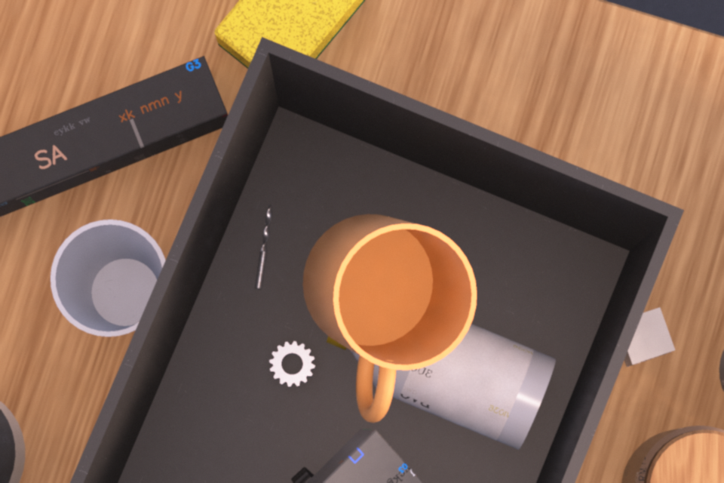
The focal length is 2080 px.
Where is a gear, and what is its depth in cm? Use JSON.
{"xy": [292, 351], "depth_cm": 131.9}
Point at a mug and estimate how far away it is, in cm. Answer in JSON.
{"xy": [389, 298], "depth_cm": 126.5}
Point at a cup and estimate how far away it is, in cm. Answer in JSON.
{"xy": [105, 276], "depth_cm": 133.7}
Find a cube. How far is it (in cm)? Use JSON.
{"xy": [649, 339], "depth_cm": 130.9}
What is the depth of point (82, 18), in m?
1.362
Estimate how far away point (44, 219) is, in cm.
134.6
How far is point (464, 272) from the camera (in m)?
1.187
